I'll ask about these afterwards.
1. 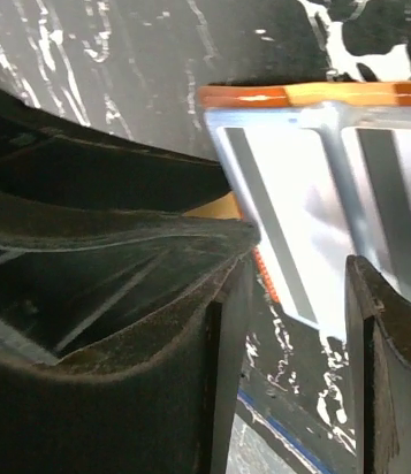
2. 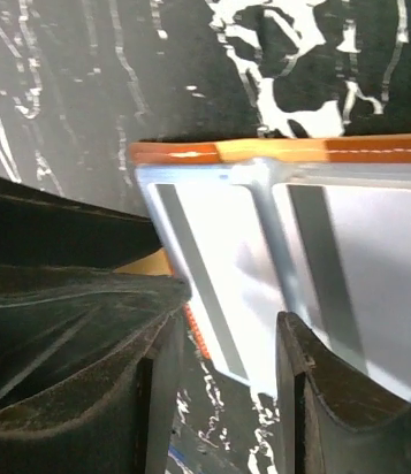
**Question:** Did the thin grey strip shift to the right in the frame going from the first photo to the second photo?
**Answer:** no

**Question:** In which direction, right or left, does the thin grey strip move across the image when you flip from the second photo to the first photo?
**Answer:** right

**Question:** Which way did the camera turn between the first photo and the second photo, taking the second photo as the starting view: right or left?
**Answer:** left

